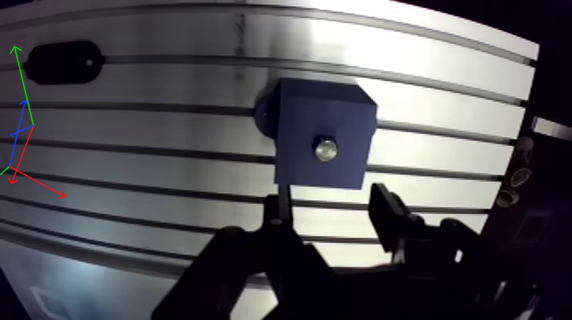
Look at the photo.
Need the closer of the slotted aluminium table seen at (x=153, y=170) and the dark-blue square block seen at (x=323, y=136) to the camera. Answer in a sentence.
When the slotted aluminium table seen at (x=153, y=170) and the dark-blue square block seen at (x=323, y=136) are compared by distance to the camera, the closer is the dark-blue square block.
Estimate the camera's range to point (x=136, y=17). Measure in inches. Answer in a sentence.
From the lens, point (x=136, y=17) is about 10.8 in away.
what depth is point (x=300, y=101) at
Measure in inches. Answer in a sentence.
From the lens, point (x=300, y=101) is about 9.4 in away.
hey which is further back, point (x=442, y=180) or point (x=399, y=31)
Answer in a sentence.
Looking at point (x=442, y=180) and point (x=399, y=31), the one further back is point (x=442, y=180).
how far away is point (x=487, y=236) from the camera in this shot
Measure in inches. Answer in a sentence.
The camera's distance to point (x=487, y=236) comes out to 62.0 in.
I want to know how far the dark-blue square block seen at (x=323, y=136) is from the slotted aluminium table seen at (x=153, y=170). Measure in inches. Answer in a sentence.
The vector from the dark-blue square block seen at (x=323, y=136) to the slotted aluminium table seen at (x=153, y=170) has a length of 7.9 in.
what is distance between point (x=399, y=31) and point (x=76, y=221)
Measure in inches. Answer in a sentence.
The direct distance between point (x=399, y=31) and point (x=76, y=221) works out to 18.0 in.
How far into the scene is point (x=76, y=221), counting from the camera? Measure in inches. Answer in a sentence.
Looking through the camera, point (x=76, y=221) is about 15.3 in away.
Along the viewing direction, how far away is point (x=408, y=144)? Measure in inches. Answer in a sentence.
The estimated depth of point (x=408, y=144) from the camera is 12.8 in.
